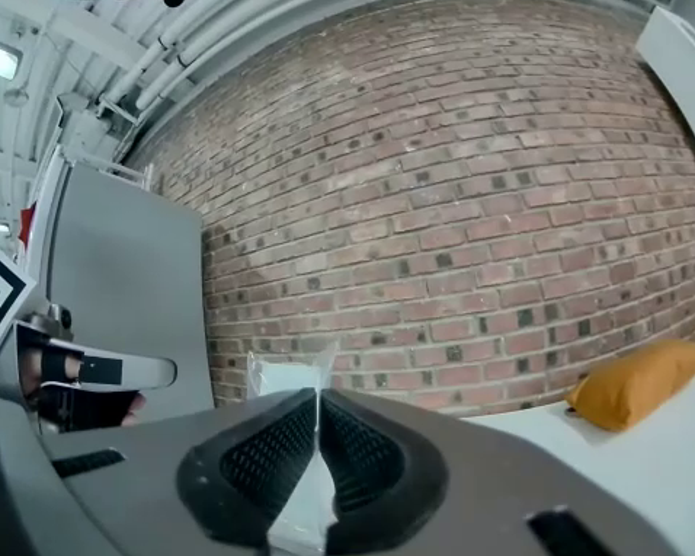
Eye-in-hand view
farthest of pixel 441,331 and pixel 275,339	pixel 275,339
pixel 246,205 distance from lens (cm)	75
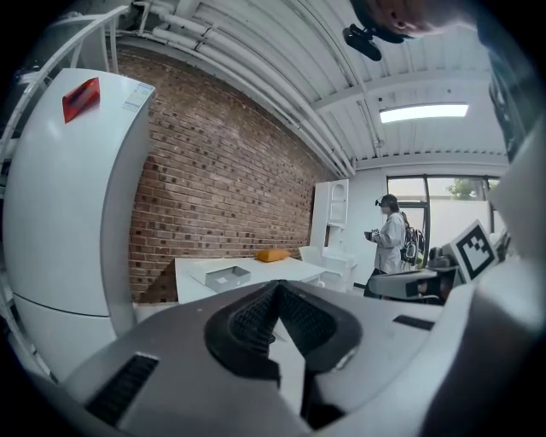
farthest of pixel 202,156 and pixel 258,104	pixel 258,104
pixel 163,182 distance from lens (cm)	75
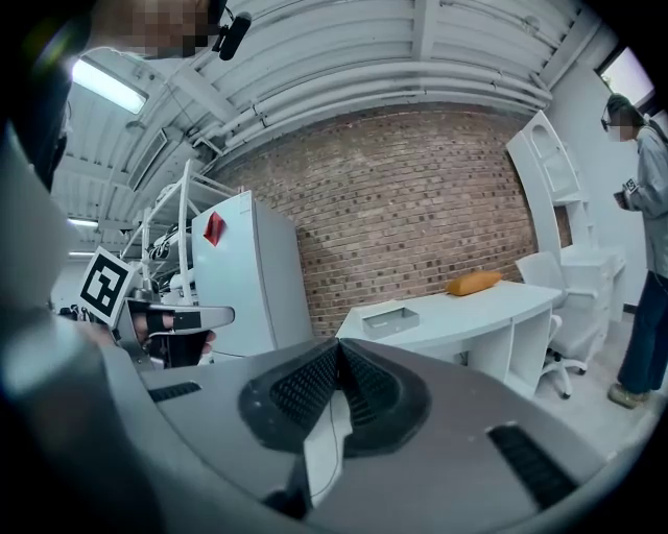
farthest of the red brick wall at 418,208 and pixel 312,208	pixel 312,208
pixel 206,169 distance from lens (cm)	144
